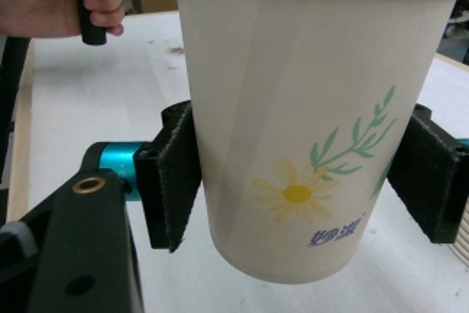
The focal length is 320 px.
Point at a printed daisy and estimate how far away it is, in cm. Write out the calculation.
Position in the image: (291, 197)
Endpoints: (252, 184), (329, 198)
Apparent size = √((329 − 252)² + (198 − 184)²) = 78 px
Actual size ≈ 1.8 cm
Depth = focal length × actual size / apparent size = 320 × 1.8 / 78 = 7.4 cm
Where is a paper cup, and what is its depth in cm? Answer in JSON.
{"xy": [311, 38], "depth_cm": 5.5}
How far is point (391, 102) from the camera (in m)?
0.067
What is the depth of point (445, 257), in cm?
19.3
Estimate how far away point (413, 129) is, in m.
0.086
